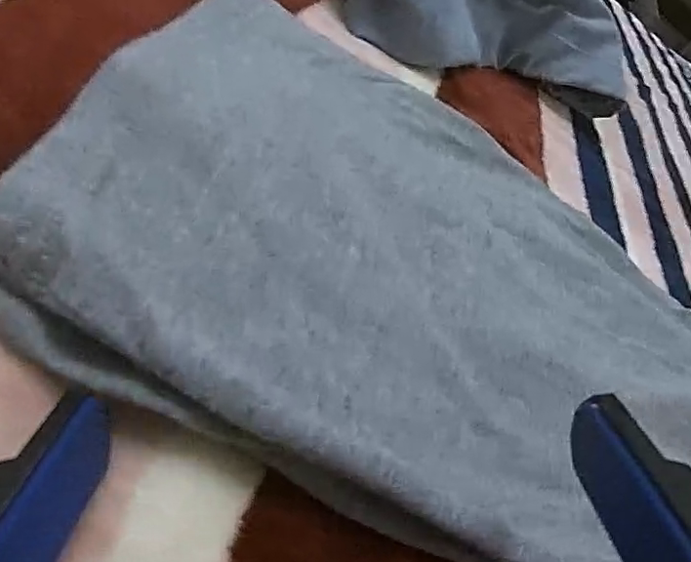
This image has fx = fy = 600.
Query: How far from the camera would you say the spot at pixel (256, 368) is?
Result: 12.1 centimeters
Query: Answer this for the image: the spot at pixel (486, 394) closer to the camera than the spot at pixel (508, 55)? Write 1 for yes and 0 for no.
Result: 1
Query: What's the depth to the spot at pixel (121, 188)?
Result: 12.4 centimeters
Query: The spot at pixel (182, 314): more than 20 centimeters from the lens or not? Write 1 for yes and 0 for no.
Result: 0
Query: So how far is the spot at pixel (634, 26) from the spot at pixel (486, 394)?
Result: 116.3 centimeters
